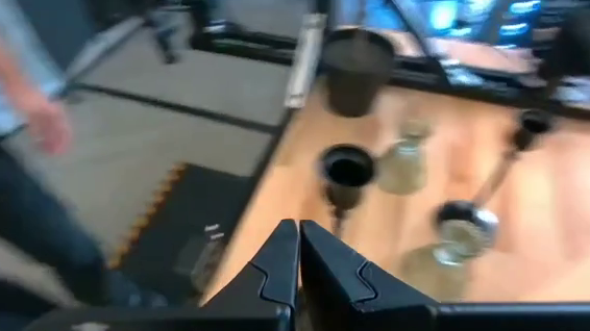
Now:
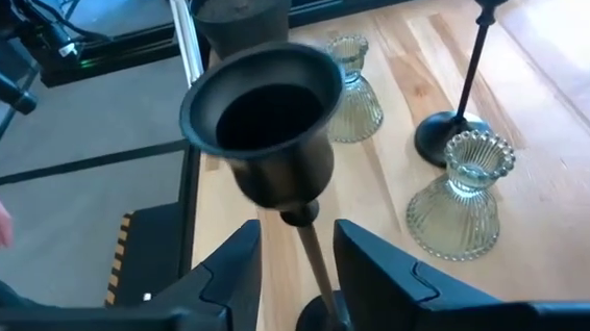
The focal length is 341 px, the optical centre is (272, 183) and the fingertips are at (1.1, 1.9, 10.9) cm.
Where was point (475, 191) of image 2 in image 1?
[452, 261]
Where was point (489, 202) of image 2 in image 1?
[461, 274]
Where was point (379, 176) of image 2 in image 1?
[397, 224]
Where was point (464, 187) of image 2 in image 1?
[444, 256]
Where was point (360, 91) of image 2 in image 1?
[413, 160]
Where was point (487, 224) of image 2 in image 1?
[455, 288]
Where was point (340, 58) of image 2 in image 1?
[407, 133]
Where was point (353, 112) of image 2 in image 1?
[401, 173]
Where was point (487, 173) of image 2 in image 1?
[464, 253]
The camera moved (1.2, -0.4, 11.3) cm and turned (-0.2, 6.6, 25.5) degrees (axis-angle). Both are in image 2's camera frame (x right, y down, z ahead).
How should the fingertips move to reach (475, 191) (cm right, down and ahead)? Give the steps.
Same point in image 1: (452, 261)
Lens distortion: small
Corrected for the turn = (452, 261) rotated by (0.2, -6.6, -25.5) degrees = (420, 183)
Shift in x = 420 - 475 = -55 px
Pixels from centre = 420 - 272 = 148 px
Depth = (focal length · move right - pixels from centre · move ahead) / shift = (341 · 1.2 - 148 · 11.3) / (-55) = (409.2 - 1672.4) / (-55) = -1263.2 / (-55) = 23.0 cm
Right of the camera ≈ 13.9 cm
Down from the camera ≈ 0.5 cm
Offset = (right, down, depth) - fingertips = (13.9, 0.5, 23.0) - (1.1, 1.9, 10.9) = (12.8, -1.4, 12.1) cm
Would closing now pinch that exact spot? no
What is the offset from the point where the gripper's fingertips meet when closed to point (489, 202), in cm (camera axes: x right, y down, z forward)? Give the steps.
Same point in image 1: (461, 274)
Lens distortion: small
Corrected for the turn = (461, 274) rotated by (0.2, -6.6, -25.5) degrees = (432, 191)
Shift in x = 432 - 489 = -57 px
Pixels from centre = 432 - 272 = 160 px
Depth = (focal length · move right - pixels from centre · move ahead) / shift = (341 · 1.2 - 160 · 11.3) / (-57) = (409.2 - 1808) / (-57) = -1398.8 / (-57) = 24.5 cm
Right of the camera = (x - centre x) · depth / focal length = (489 - 272) · 24.5 / 341 = 15.6 cm
Down from the camera = (y - centre y) · depth / focal length = (202 - 183) · 24.5 / 341 = 1.4 cm
Offset = (right, down, depth) - fingertips = (15.6, 1.4, 24.5) - (1.1, 1.9, 10.9) = (14.5, -0.5, 13.6) cm
Would closing now pinch that exact spot? no
